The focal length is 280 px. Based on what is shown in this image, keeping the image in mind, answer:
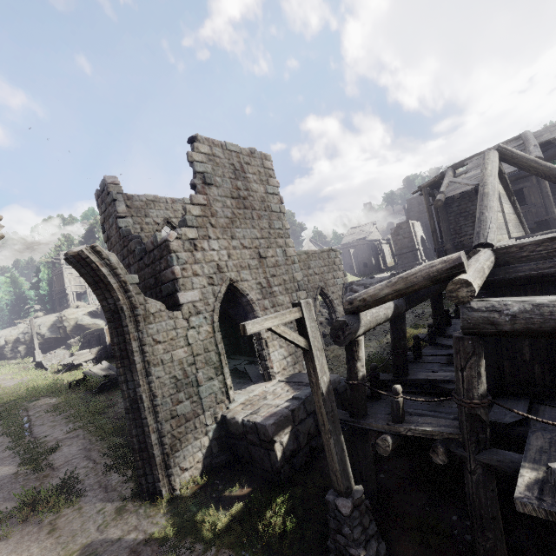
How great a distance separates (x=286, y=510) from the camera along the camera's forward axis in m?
6.03

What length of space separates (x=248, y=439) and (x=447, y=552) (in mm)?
4823

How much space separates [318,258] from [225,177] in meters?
7.43

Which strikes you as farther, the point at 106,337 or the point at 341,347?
the point at 106,337

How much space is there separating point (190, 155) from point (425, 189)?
20547 mm

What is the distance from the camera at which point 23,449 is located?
10727 mm

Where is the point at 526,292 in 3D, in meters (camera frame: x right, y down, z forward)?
(4.97, 0.29, 5.55)

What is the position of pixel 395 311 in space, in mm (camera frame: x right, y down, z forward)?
(3139, 892, 7414)

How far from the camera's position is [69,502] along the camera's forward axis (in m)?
7.38

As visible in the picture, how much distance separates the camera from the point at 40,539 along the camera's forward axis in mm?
6473

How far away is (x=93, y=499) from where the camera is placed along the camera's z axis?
7.50 m

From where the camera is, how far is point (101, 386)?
16.5 m

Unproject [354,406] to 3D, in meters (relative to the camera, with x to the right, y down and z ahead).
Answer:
(1.70, 2.86, 6.21)

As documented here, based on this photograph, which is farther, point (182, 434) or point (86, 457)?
point (86, 457)

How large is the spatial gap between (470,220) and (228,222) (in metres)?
15.2

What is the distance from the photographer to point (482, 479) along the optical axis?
433 centimetres

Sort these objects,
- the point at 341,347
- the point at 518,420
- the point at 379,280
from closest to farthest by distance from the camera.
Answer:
1. the point at 518,420
2. the point at 341,347
3. the point at 379,280

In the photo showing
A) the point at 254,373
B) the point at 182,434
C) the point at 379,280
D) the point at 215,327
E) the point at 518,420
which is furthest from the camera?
the point at 379,280

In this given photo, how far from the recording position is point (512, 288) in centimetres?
571

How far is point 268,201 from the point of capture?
12453mm

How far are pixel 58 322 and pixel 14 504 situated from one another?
34.0 metres

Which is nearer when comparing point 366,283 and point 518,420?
point 518,420

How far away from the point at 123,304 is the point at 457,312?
45.4 ft
